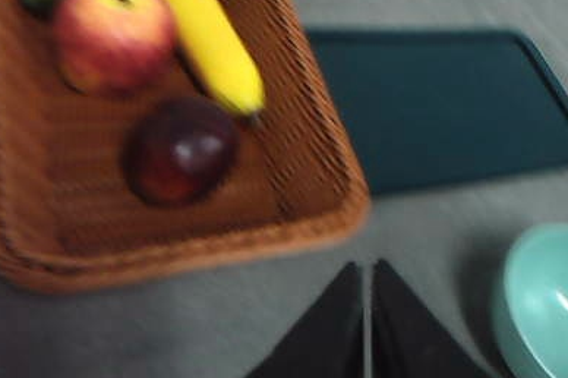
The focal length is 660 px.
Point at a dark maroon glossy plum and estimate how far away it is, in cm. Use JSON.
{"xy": [179, 150], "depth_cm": 35.8}
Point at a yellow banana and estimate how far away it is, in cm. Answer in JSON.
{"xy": [218, 57], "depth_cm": 43.1}
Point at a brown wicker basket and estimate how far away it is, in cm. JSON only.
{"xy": [62, 223], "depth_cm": 36.7}
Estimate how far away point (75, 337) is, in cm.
34.4
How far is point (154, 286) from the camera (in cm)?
37.5
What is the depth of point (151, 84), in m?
0.43
